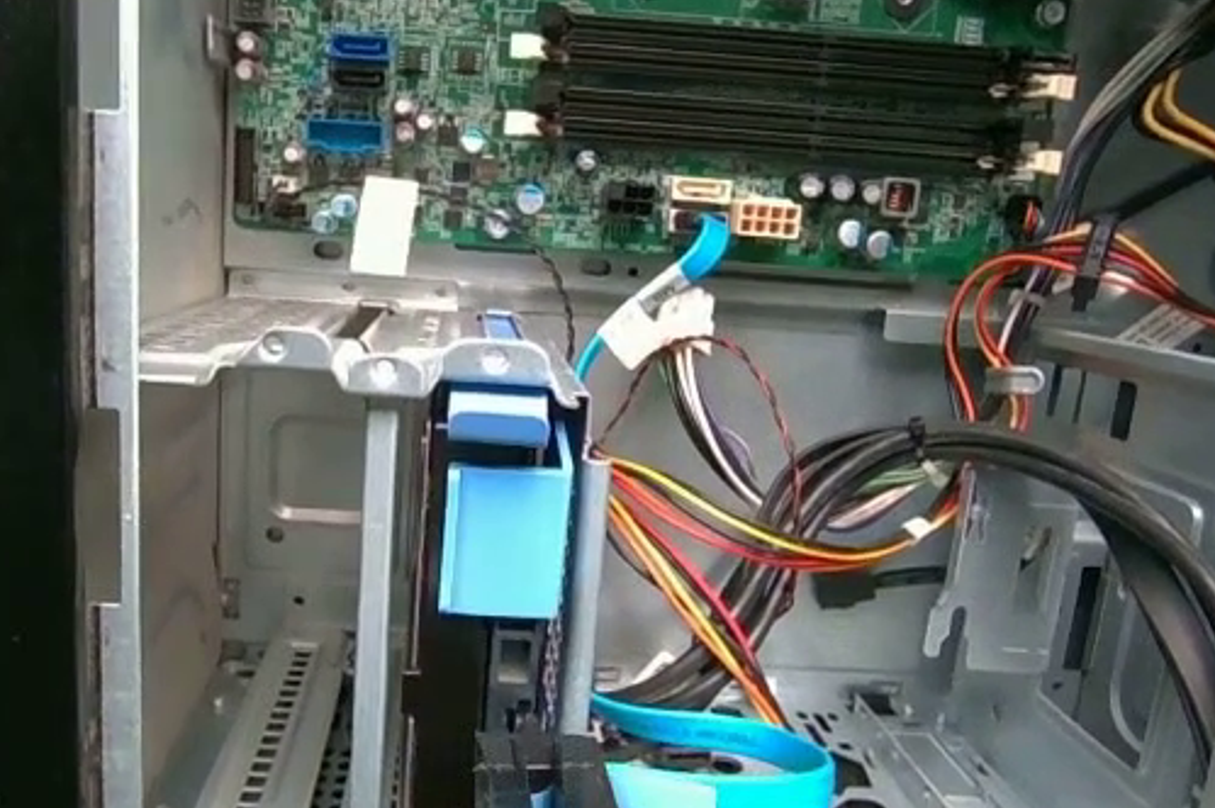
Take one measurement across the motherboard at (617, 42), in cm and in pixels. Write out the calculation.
True size ≈ 24.4 cm
Opposite edges: (232, 42), (1065, 42)
Size in pixels = 1065 - 232 = 833 px
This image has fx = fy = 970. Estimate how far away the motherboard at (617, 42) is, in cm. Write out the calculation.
Distance = focal length * true size / size in pixels = 970 * 24.4 / 833 = 28.4 cm
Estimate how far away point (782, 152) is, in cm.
28.3
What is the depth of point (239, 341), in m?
0.177
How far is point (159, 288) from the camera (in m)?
0.234
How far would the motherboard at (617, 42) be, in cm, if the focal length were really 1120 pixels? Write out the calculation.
Distance = focal length * true size / size in pixels = 1120 * 24.4 / 833 = 32.8 cm
